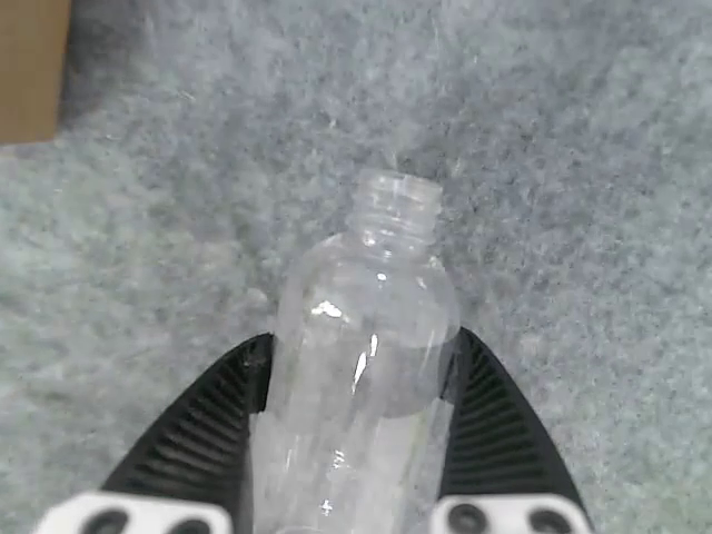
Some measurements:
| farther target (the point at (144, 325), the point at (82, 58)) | the point at (144, 325) |
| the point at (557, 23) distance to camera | 14.4 centimeters |
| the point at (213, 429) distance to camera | 9.7 centimeters |
